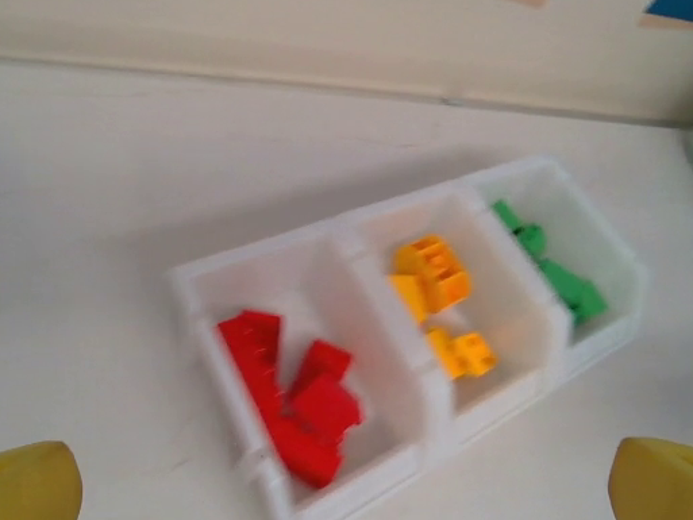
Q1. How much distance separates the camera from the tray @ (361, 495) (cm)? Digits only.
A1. 32.4

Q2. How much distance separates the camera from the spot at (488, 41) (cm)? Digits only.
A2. 58.8

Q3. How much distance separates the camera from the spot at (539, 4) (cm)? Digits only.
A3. 56.1

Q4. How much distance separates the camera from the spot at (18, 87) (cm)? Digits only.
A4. 45.1

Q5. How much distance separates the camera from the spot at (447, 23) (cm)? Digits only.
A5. 55.8

